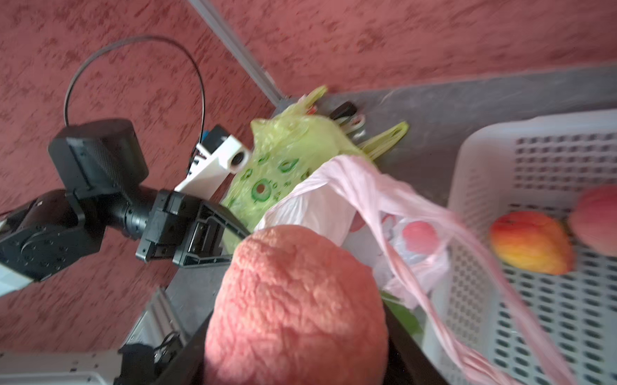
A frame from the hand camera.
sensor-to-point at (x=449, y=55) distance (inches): 18.4
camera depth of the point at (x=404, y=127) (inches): 19.3
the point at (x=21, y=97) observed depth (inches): 17.5
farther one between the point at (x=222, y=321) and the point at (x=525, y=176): point at (x=525, y=176)
